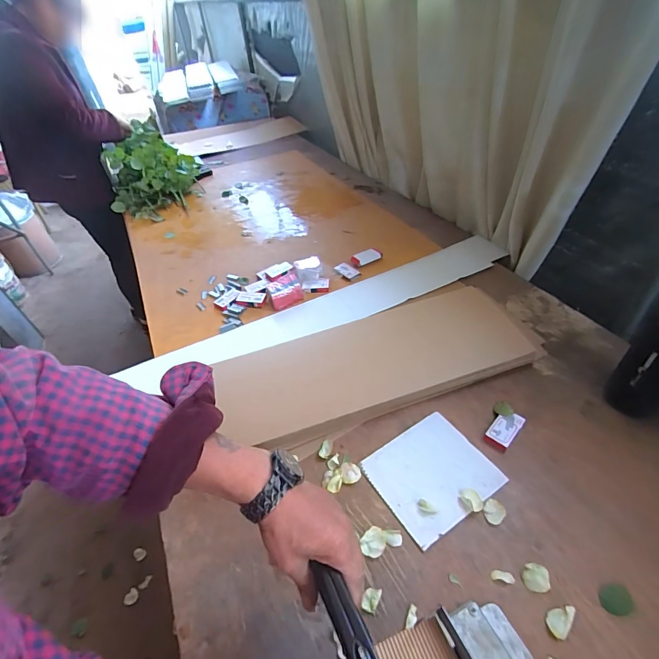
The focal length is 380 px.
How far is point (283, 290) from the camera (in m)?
0.929
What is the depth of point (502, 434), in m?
0.629
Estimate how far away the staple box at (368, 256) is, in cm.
104.4
